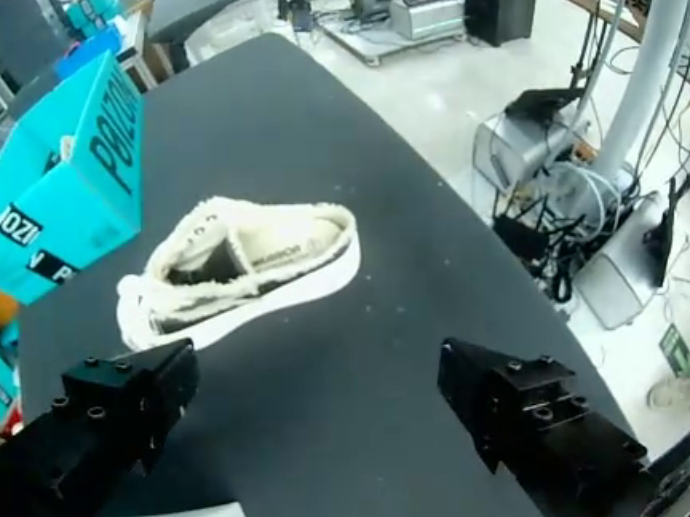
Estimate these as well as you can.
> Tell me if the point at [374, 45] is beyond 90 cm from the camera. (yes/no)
Yes
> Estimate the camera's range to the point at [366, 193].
37.6 cm
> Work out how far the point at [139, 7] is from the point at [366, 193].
212.1 cm
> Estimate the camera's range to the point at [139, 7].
132.5 cm
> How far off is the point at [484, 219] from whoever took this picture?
106.8 cm
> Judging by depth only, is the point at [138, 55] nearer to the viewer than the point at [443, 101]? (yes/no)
Yes
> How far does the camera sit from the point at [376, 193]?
37.4 cm
